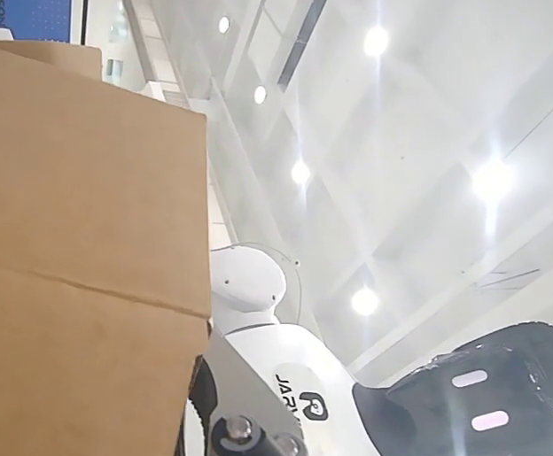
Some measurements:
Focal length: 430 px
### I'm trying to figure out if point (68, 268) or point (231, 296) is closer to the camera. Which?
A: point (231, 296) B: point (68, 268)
B

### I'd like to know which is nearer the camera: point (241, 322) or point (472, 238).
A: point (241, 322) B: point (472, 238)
A

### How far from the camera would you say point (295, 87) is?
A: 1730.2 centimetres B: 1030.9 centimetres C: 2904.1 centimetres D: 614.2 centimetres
D

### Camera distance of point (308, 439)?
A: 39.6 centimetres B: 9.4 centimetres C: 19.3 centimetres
A

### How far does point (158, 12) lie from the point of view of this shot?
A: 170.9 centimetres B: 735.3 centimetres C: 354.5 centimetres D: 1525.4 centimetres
B

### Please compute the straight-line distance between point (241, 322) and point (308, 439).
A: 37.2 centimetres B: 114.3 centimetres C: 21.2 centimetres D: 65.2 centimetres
C

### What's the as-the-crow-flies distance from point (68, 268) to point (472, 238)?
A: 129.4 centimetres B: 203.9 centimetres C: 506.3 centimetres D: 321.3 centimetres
C

